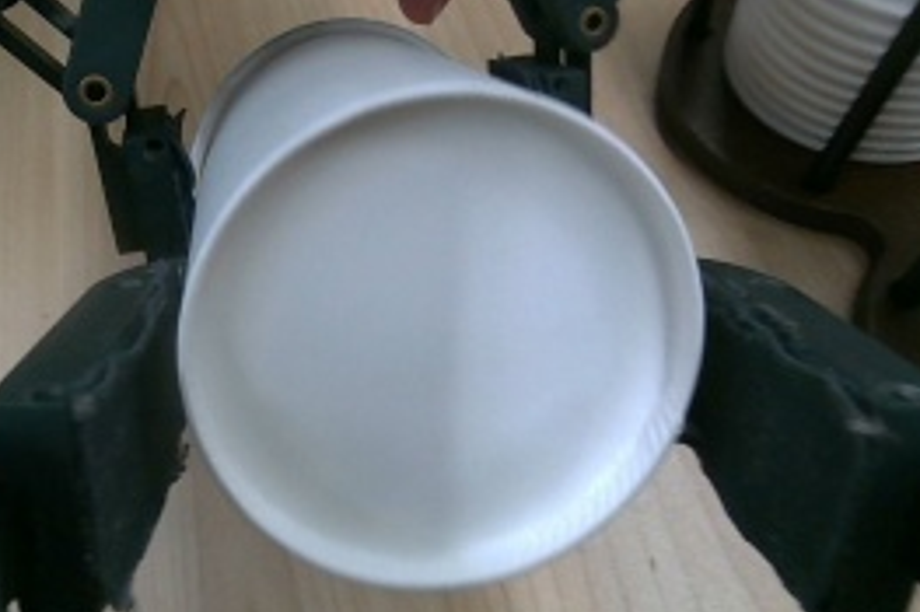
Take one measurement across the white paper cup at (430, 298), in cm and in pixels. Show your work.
Physical span ≈ 5.1 cm
Opposite edges: (311, 557), (525, 93)
Span in pixels = √((525 - 311)² + (557 - 93)²) = 511 px
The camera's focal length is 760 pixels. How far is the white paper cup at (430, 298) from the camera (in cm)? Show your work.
Depth = focal length × physical span / span in pixels = 760 × 5.1 / 511 = 7.6 cm
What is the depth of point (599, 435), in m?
0.082
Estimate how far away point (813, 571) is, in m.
0.071
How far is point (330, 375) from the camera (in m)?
0.078
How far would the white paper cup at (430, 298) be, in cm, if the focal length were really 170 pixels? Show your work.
Depth = focal length × physical span / span in pixels = 170 × 5.1 / 511 = 1.7 cm
